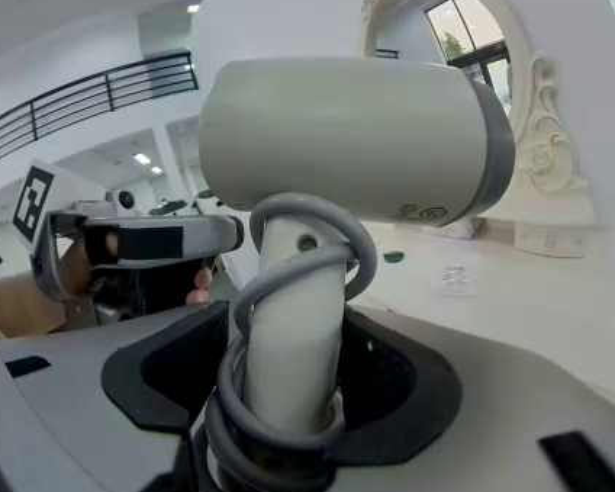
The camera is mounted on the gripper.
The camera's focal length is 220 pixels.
**Question:** Give me the range from the camera to the cream plastic hair dryer at (341, 142). Give it in centimetres. A rough figure will do. Say it as you would aloud.
**Answer:** eight centimetres

**Question:** Is the camera more than 7 centimetres away from point (427, 201)? Answer yes or no.
**Answer:** yes

**Question:** Is point (327, 203) less than 20 centimetres out from the lens? Answer yes or no.
**Answer:** yes

**Question:** Say the depth of point (441, 115). Give it in centimetres. A rough figure will do. Say it as you would aloud.
**Answer:** seven centimetres

**Question:** is point (319, 215) closer than 7 centimetres to the camera
Answer yes or no.
**Answer:** no

**Question:** Let me know the depth of point (182, 90). Give it in centimetres. A rough figure will do. Say it as you would aloud.
**Answer:** two hundred sixty-three centimetres

**Question:** camera to point (248, 362) distance pls
Give it in centimetres. A rough figure will do. Say it as you would aloud.
**Answer:** nine centimetres

**Question:** How far off is point (118, 103) from whoever took this picture in centimetres? A rough figure will do. Say it as you would aloud.
**Answer:** two hundred twenty-three centimetres

